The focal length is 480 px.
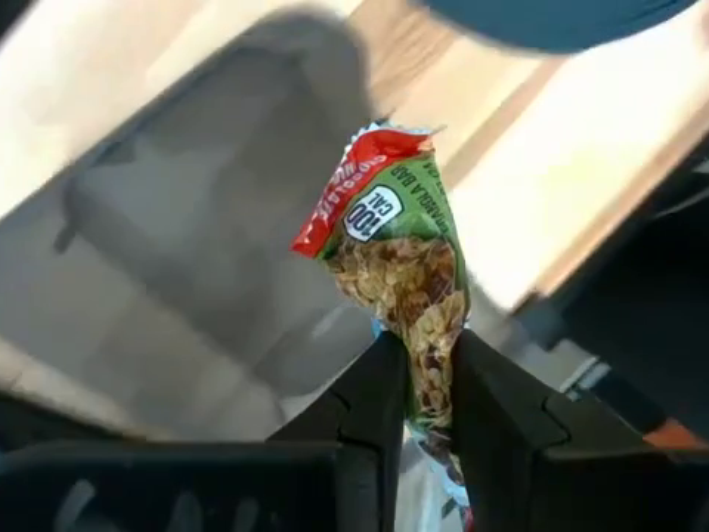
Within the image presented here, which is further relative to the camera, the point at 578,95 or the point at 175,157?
the point at 578,95

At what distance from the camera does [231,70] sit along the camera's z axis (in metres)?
0.209

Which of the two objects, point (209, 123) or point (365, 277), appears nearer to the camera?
point (365, 277)

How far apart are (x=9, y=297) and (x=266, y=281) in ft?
0.369

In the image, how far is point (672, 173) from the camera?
32.9 cm

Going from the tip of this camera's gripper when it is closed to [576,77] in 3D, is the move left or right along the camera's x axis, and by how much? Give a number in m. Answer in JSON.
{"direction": "right", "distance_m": 0.111}

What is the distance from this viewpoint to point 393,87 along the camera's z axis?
0.773 feet

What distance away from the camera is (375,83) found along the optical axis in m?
0.232

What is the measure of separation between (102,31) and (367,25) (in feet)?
0.355

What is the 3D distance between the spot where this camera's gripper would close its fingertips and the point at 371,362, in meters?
0.027

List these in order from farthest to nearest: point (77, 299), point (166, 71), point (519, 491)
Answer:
point (77, 299)
point (166, 71)
point (519, 491)

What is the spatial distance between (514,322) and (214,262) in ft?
0.691

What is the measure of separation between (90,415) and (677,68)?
400 mm

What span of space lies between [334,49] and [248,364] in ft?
0.564

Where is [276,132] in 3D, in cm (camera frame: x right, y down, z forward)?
(-3.6, -6.2, 22.6)

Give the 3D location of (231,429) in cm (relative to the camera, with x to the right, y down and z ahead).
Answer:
(-7.4, 9.9, 29.4)

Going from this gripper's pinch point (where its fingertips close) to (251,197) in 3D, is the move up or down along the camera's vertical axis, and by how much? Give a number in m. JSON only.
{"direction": "up", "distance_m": 0.053}

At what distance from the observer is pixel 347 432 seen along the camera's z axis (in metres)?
0.062

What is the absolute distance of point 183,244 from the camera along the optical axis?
0.234 m

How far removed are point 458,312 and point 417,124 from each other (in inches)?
6.95

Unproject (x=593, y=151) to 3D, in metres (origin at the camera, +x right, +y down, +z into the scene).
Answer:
(0.153, -0.073, 0.295)

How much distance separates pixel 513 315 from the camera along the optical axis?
334 millimetres

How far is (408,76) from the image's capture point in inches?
9.25

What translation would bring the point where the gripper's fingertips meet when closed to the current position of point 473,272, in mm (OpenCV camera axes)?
(60, -16, 197)

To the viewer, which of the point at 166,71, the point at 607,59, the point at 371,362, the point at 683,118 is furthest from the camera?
the point at 683,118

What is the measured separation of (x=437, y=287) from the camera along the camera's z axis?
0.303 ft
